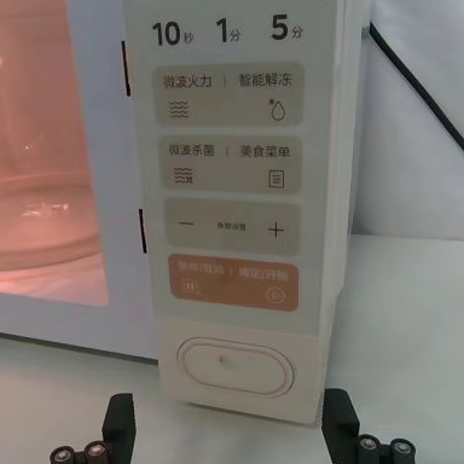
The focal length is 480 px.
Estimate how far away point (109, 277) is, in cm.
22.9
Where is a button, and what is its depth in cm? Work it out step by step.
Location: (233, 370)
Opposite edges: (178, 357), (293, 376)
Size in pixels = sqrt((293 - 178)^2 + (376 - 357)^2) = 117 px
Actual size ≈ 5.6 cm
Distance from the camera = focal length * actual size / size in pixels = 480 * 5.6 / 117 = 23.0 cm
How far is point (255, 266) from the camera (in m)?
0.20
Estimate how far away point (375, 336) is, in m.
0.31
